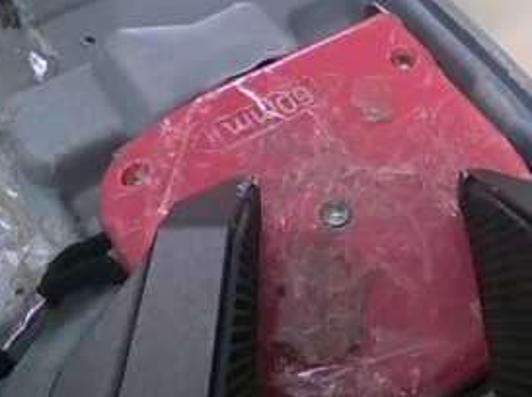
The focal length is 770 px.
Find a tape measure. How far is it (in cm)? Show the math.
Position in the image: (322, 125)
Opposite edges: (215, 90), (475, 377)
Size in pixels = sqrt((475 - 215)^2 + (377 - 90)^2) = 387 px
Real size ≈ 5.5 cm
Depth = focal length * real size / size in pixels = 770 * 5.5 / 387 = 10.9 cm
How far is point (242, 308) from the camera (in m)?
0.078
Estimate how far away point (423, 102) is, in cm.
11.6
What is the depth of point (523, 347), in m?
0.075
